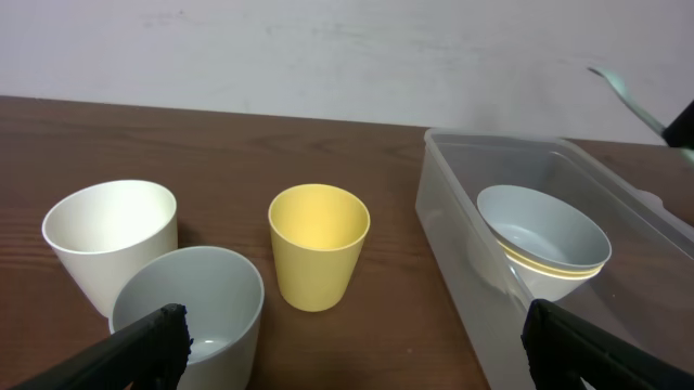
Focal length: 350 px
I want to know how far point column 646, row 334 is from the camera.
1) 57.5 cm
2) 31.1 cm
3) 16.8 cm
2
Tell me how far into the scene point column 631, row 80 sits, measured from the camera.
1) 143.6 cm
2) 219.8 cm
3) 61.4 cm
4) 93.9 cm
3
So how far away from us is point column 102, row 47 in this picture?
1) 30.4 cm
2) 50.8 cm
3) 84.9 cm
2
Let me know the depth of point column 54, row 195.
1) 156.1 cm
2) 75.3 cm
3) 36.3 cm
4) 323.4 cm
3
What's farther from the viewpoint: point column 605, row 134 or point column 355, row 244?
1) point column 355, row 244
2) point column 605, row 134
2
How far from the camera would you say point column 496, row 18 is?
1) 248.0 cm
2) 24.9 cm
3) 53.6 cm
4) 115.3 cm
3
